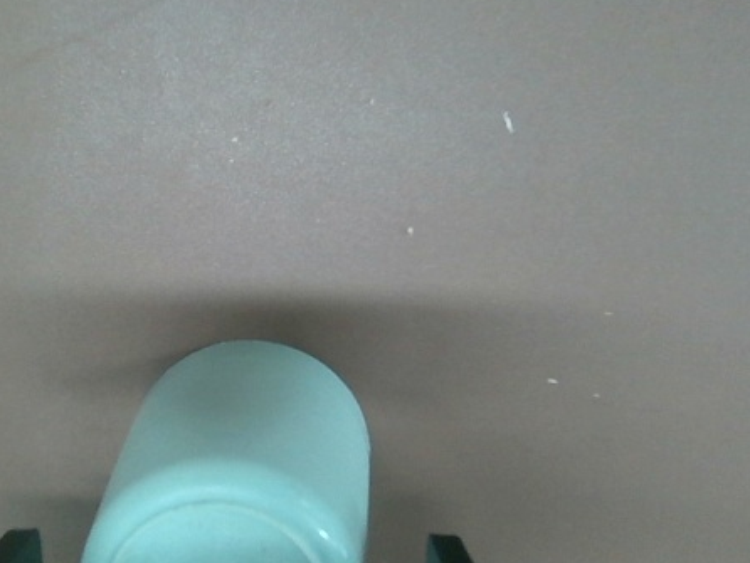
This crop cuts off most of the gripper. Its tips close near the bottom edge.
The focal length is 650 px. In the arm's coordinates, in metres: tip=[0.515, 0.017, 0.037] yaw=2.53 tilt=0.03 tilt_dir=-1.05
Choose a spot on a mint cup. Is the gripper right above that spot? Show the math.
Mint cup: pixel (231, 531)
Where the gripper would land: (240, 550)
Offset right in the picture ≈ 0.002 m
Offset up in the picture ≈ 0.022 m
Picture right, in the arm's axes = (cos(yaw), sin(yaw)) = (cos(2.53), sin(2.53)) = (-0.819, 0.574)
Picture up, in the arm's axes = (-sin(yaw), cos(yaw)) = (-0.574, -0.819)
Move = offset right · picture right + offset up · picture up = 0.002 · (-0.819, 0.574) + 0.022 · (-0.574, -0.819) = (-0.014, -0.017) m
Target = tip + move = (0.515, 0.017) + (-0.014, -0.017) = (0.501, 0.000) m
Distance to move = √((-0.014)² + (-0.017)²) = 0.022 m
Lined up (within 0.02 m)? 0.022 ≥ 0.02, so no
